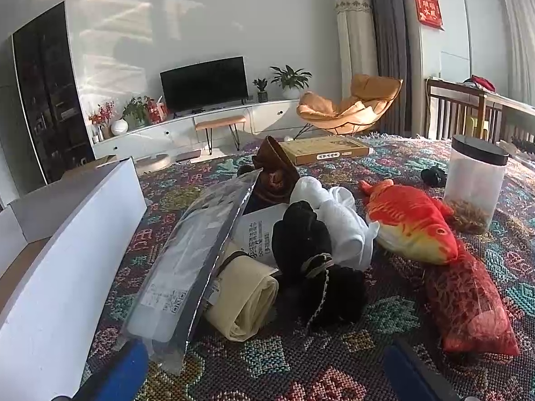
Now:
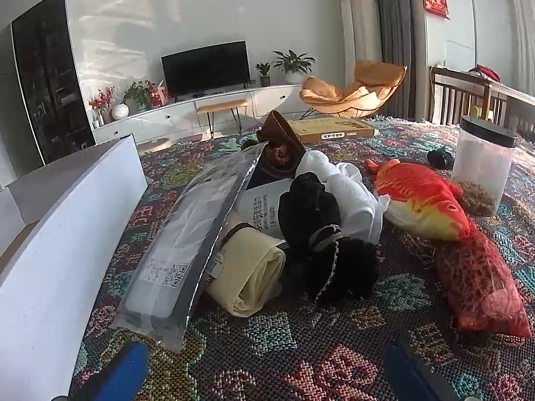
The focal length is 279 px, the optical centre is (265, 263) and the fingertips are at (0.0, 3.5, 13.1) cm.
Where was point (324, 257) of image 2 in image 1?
[316, 284]
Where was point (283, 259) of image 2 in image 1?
[276, 287]
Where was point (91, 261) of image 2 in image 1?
[94, 284]
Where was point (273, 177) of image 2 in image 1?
[269, 202]
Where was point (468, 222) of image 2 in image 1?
[457, 244]
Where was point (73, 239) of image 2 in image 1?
[77, 264]
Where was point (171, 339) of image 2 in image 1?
[172, 362]
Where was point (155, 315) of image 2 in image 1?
[156, 340]
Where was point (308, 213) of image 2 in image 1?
[301, 240]
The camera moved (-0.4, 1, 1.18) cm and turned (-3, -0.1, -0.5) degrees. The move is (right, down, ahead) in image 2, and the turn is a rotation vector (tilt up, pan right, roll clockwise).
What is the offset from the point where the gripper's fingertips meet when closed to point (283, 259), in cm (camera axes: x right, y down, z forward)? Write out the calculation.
Same point in image 1: (276, 287)
Lens distortion: small
With the camera's turn undone = (276, 287) rotated by (3, 0.1, 0.5) degrees = (276, 272)
Disparity in y = 272 − 259 = 13 px
Pixels from centre = 272 − 263 = 9 px
Depth = (focal length × move down − pixels from centre × move ahead) ÷ disparity = (279 × 1 − 9 × 1.18) ÷ 13 = (279 − 10.62) ÷ 13 = 268.38 ÷ 13 = 20.6 cm
Right of the camera = (x − centre x) × depth ÷ focal length = (283 − 265) × 20.6 ÷ 279 = 1.3 cm
Down from the camera = (y − centre y) × depth ÷ focal length = (259 − 263) × 20.6 ÷ 279 = -0.3 cm
From the fingertips = (right, down, depth) − fingertips = (1.3, -0.3, 20.6) − (0.0, 3.5, 13.1) = (1.3, -3.8, 7.5) cm
If I closed now, would that point be between the fingertips? no
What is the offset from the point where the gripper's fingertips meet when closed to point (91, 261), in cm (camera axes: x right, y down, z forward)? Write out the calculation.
Same point in image 1: (94, 284)
Lens distortion: too large to triangulate
Estimated depth ≈ 24.6 cm
Right of the camera ≈ -17.7 cm
Down from the camera ≈ -0.2 cm
From the fingertips = (right, down, depth) − fingertips = (-17.7, -0.2, 24.6) − (0.0, 3.5, 13.1) = (-17.7, -3.7, 11.5) cm
If I closed now, would that point be between the fingertips? no
